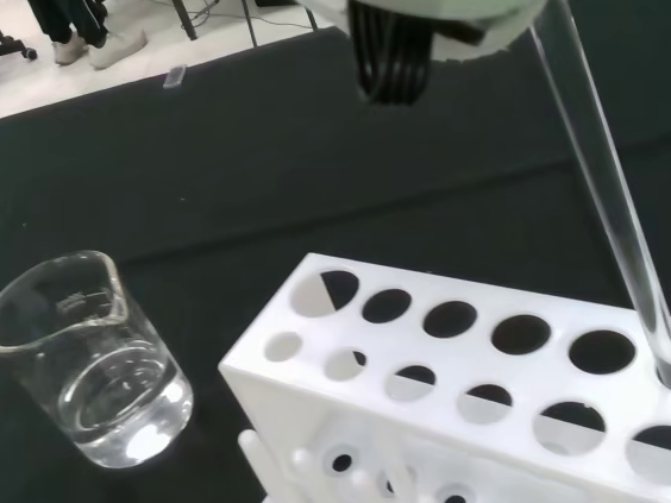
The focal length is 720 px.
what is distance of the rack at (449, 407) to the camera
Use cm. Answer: 24.7 centimeters
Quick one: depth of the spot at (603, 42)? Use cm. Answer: 58.1 centimeters
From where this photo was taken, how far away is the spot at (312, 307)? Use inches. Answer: 13.3 inches
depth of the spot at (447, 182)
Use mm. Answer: 498 millimeters
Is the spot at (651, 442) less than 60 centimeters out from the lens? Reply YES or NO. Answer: YES
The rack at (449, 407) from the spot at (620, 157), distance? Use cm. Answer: 28.4 centimeters
